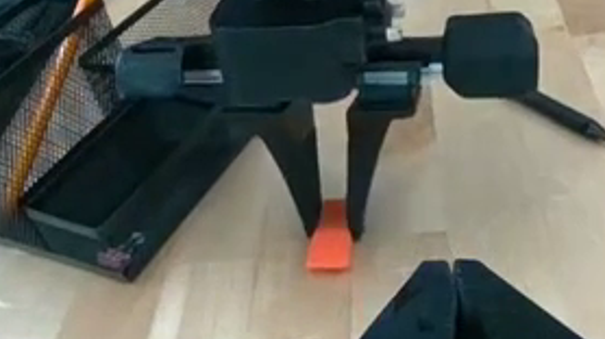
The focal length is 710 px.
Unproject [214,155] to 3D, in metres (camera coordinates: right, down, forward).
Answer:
(-0.048, -0.008, 0.401)

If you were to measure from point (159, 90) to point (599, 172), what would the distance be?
21.8 cm

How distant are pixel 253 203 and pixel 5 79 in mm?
137

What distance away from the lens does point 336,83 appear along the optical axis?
0.258m

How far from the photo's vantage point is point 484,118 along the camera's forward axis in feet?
1.297

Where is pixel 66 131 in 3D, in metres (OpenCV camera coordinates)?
(-0.132, -0.021, 0.409)

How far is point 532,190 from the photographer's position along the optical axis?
0.345 meters

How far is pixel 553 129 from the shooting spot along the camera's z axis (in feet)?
1.232

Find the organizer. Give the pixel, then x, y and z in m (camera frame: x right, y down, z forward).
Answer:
(77, 122), at (-0.127, -0.027, 0.414)

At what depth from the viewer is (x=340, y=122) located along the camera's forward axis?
42.4 centimetres

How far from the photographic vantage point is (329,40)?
0.820ft

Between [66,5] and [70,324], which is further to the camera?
[66,5]

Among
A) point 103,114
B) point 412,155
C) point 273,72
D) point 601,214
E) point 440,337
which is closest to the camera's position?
point 440,337

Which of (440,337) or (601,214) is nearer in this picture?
(440,337)

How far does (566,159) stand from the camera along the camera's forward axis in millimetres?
356

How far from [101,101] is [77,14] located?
64 millimetres

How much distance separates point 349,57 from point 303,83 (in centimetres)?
2.0

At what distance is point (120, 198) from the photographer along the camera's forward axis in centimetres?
38.5
